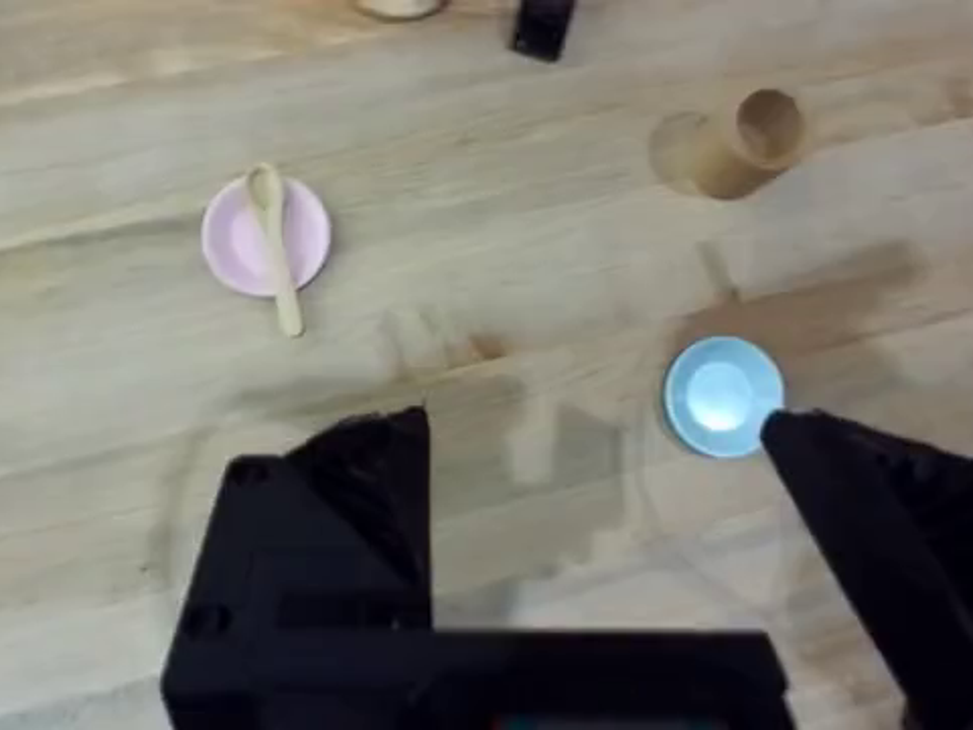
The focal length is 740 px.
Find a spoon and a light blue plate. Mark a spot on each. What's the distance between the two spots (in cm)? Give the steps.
Spoon: pixel (266, 191), depth ≈ 46.2 cm
Light blue plate: pixel (722, 396), depth ≈ 48.7 cm
Gap in the image plane ≈ 32.2 cm
Depth gap = 48.7 - 46.2 = 2.5 cm
Straight-line distance = √(gap in the image plane² + depth gap²) = √(32.2² + 2.5²) = 32.3 cm
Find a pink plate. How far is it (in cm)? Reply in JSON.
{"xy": [230, 226], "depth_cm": 46.5}
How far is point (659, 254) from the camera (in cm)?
49.7
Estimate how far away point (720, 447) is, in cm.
47.9
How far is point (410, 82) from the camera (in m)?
0.492
